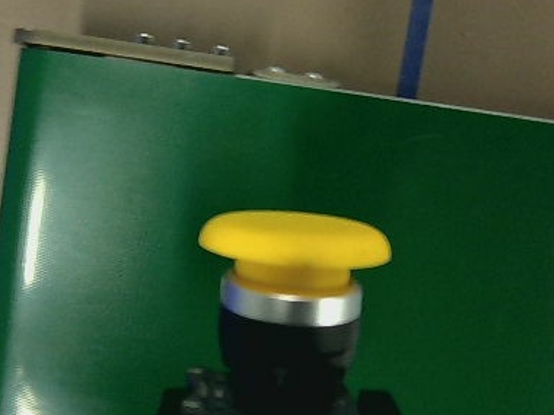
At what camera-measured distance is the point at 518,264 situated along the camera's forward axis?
281mm

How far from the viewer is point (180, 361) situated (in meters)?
0.268

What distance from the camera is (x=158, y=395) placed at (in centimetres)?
26.8

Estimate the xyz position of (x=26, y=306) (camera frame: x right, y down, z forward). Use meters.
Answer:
(-0.096, 0.038, 0.259)

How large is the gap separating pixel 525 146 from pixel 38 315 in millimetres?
202

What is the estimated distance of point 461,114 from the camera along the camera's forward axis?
0.883 feet

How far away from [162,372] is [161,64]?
0.119 m

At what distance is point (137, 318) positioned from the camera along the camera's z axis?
265 mm

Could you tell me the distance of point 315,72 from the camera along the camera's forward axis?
329 millimetres

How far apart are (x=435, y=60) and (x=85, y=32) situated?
169 millimetres

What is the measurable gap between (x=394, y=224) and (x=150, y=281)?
0.098 m

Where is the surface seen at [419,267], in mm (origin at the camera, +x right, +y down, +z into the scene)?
(57, 24, 276)

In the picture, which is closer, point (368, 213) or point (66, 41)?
point (66, 41)

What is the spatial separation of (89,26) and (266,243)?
0.205 m

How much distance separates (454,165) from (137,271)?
13.1cm

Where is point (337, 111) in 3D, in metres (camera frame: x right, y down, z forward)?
(0.023, -0.037, 0.263)

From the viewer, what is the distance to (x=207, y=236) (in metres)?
0.160

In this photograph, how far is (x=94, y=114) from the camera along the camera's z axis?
25.3 cm

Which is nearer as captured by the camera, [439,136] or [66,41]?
[66,41]

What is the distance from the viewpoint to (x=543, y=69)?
34.1 cm
